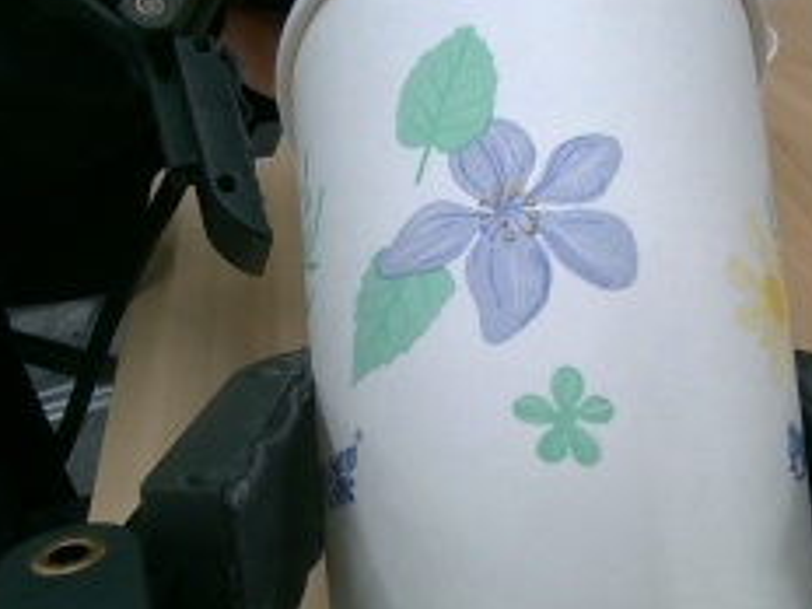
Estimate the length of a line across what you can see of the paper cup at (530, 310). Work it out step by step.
Real span ≈ 5.1 cm
Endpoints: (312, 330), (782, 288)
Span in the image = sqrt((782 - 312)^2 + (330 - 288)^2) = 472 px
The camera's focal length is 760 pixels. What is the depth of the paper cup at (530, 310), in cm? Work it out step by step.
Depth = focal length * real span / span in the image = 760 * 5.1 / 472 = 8.2 cm
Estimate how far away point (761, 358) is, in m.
0.08
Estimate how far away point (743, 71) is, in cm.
8.5
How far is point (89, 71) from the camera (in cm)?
27.4
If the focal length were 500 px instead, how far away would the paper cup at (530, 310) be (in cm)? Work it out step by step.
Depth = focal length * real span / span in the image = 500 * 5.1 / 472 = 5.4 cm
